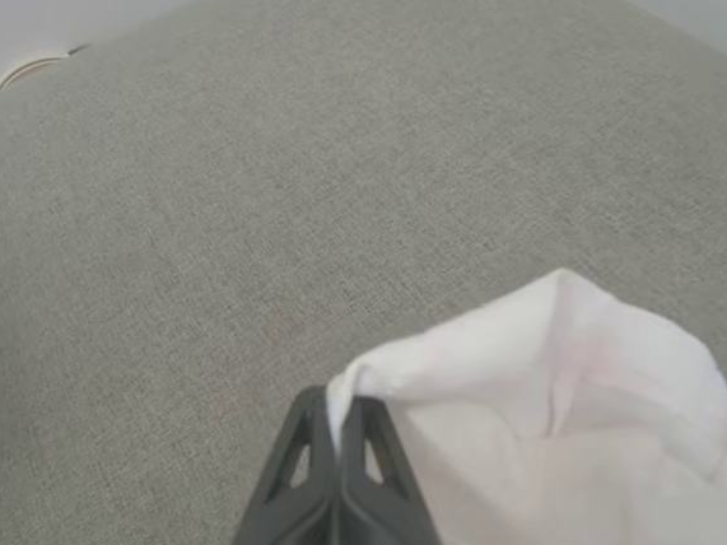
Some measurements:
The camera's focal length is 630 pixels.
Which lies at the greater depth: pixel x=591, y=251 or pixel x=308, y=60?
Answer: Pixel x=308, y=60
Which lies at the greater depth: pixel x=45, y=343 or pixel x=271, y=133?
Answer: Pixel x=271, y=133
Which lies at the greater depth: pixel x=418, y=54 or pixel x=56, y=301?
Answer: Pixel x=418, y=54
What is the Euclidean distance between pixel x=308, y=60 and pixel x=56, y=301?
Answer: 21.4 centimetres
How far back from the lens is pixel x=602, y=105?
Answer: 35.6 centimetres
